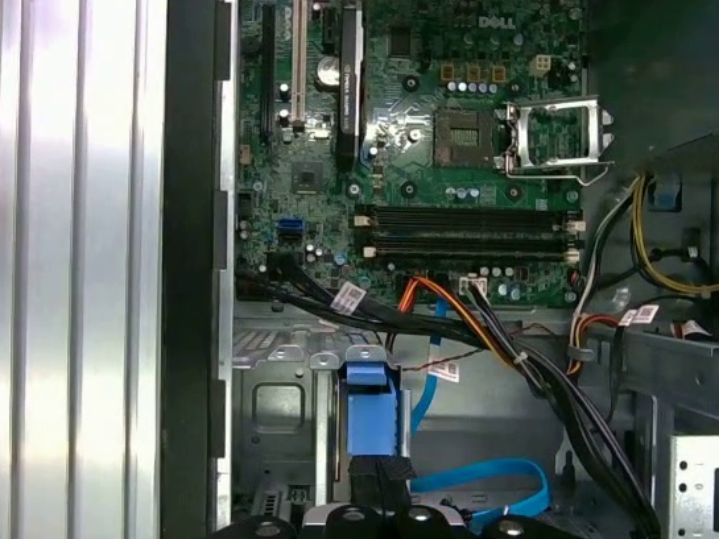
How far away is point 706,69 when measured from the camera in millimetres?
273

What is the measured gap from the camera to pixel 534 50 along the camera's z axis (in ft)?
1.244

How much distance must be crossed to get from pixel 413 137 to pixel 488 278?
0.112 meters

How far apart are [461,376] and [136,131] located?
0.299 metres

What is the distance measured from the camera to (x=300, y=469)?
379 millimetres

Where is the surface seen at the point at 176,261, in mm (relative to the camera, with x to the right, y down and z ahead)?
(-72, -3, 203)

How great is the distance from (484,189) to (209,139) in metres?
0.226

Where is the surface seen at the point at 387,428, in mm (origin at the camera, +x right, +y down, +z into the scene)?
(12, 70, 227)

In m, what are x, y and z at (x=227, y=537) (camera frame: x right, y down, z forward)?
(-0.027, 0.054, 0.103)

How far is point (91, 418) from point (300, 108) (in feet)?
0.873

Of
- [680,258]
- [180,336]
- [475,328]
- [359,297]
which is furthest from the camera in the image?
[680,258]

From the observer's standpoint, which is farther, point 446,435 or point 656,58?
point 446,435

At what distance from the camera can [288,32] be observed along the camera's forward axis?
36.4 centimetres

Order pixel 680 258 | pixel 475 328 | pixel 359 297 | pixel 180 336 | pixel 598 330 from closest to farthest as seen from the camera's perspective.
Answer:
pixel 180 336, pixel 359 297, pixel 475 328, pixel 598 330, pixel 680 258

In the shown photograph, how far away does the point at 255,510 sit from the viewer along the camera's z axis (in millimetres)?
337

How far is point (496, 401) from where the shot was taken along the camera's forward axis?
0.393 metres

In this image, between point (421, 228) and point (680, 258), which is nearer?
point (421, 228)

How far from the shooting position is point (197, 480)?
203 millimetres

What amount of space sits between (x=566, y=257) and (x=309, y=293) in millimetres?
185

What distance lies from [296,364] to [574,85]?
0.934ft

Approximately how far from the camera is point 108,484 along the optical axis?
36.9 centimetres

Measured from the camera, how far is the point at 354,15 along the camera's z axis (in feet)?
0.985

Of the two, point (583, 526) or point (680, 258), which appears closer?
point (583, 526)
